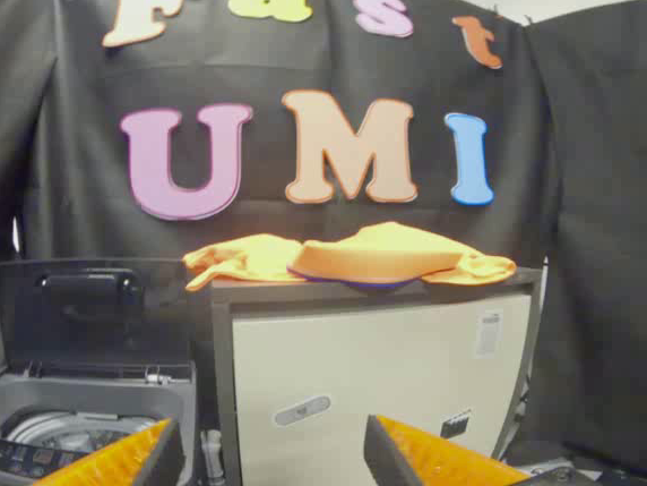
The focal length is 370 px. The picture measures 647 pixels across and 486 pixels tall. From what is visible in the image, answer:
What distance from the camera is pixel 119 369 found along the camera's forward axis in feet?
1.647

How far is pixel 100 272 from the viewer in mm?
503

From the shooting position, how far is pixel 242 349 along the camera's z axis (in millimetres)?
303

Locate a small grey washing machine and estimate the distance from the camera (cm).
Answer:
(76, 435), 41.9 cm

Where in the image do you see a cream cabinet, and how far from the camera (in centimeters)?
[381,385], 35.4 centimeters

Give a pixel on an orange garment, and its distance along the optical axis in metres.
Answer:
(353,257), 0.322 metres

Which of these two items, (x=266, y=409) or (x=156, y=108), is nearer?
(x=266, y=409)

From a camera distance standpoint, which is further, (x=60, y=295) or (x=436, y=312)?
(x=60, y=295)

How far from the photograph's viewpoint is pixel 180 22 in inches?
29.27

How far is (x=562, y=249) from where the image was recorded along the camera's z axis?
3.507 feet

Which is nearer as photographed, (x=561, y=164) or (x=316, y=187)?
(x=316, y=187)

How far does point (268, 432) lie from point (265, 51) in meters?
0.904

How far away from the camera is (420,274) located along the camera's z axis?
344 millimetres

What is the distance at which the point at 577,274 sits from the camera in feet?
3.320

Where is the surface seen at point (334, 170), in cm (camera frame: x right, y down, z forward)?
(2.8, -19.3, 84.6)

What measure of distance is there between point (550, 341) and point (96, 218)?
4.747ft

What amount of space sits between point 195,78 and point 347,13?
1.611ft

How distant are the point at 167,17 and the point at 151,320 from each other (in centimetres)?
86.0

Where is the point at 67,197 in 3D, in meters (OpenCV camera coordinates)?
(-0.598, -0.139, 0.723)

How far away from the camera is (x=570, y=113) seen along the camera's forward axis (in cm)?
99.9
